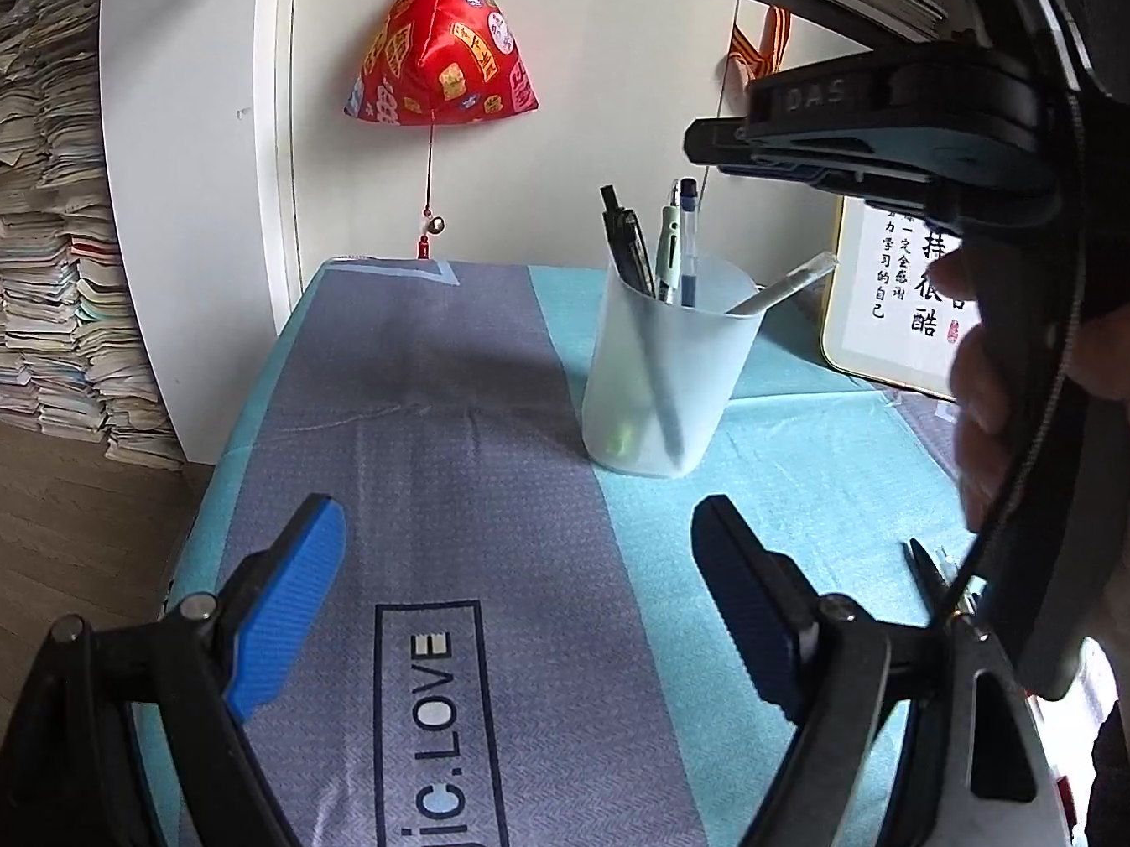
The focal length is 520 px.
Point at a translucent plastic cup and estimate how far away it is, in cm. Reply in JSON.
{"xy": [663, 375], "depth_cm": 21.4}
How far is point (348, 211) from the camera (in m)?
0.602
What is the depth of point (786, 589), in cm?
7.6
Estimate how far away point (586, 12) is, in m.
0.482
